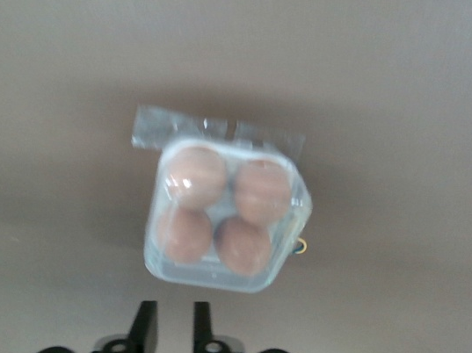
Q1. How far off are the gripper fingertips from the orange-brown egg seen at 262,187?
A1. about 4.5 in

